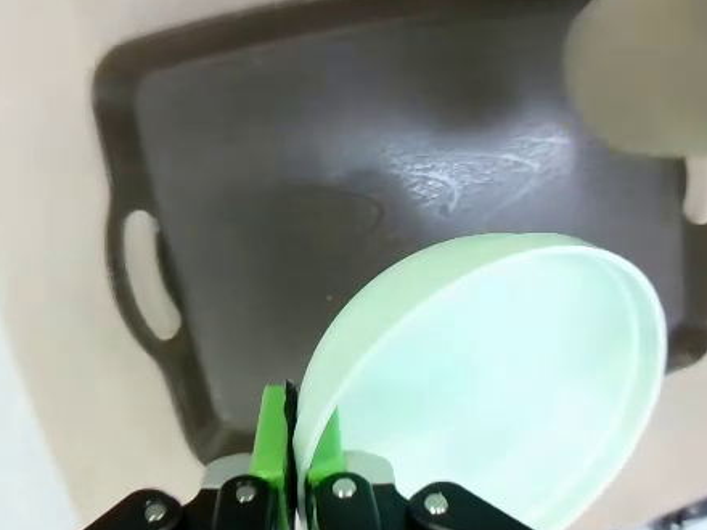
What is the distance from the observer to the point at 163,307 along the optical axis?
0.375 m

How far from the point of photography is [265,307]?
379mm

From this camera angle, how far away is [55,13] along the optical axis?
0.333 m

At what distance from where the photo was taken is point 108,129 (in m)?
0.335

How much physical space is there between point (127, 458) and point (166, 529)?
35.2 cm

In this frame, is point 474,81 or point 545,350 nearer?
point 545,350

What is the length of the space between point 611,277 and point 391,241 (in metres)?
0.229

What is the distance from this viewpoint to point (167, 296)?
1.226 feet

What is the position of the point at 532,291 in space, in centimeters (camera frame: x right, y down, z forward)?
(4.9, 0.7, 15.6)

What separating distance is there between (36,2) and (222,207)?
0.199 metres

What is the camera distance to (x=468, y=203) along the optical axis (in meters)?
0.372

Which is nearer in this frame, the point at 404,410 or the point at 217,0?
the point at 404,410

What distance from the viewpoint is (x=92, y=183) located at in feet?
1.178

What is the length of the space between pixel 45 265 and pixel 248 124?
0.571ft

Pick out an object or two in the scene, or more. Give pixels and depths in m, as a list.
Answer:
- bowl (495,362): 0.167 m
- bare tray (354,187): 0.366 m

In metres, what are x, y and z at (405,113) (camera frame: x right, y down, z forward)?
(0.033, -0.095, 0.358)

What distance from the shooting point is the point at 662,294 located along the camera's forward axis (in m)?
0.397
